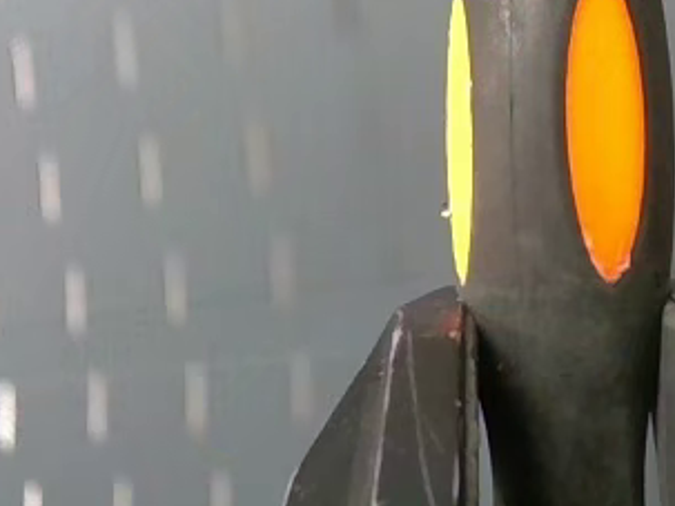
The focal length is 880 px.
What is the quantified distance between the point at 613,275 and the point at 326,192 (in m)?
0.083

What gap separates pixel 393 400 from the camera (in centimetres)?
7.5

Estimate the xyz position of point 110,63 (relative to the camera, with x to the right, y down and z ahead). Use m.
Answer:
(-0.040, -0.034, 0.167)

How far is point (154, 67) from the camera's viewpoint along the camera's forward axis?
166mm

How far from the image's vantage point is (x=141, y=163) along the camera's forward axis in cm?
16.8

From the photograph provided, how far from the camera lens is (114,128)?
168mm

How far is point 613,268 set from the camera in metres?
0.083

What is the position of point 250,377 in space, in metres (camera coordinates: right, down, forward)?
(-0.015, 0.023, 0.166)

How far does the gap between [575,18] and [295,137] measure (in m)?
0.085

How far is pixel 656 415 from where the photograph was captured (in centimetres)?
8.6

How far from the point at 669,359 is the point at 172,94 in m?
0.110

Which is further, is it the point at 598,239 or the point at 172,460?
the point at 172,460

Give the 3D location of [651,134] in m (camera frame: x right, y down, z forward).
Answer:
(0.032, -0.012, 0.085)

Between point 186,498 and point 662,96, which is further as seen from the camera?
point 186,498

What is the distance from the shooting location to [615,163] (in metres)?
0.083

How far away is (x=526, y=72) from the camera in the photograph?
8.3 centimetres

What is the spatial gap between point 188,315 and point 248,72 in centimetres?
4.6

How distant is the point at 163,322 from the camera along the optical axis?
0.169m

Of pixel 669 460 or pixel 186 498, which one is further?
pixel 186 498

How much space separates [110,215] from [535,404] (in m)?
0.105

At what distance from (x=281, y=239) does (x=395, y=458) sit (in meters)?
0.096
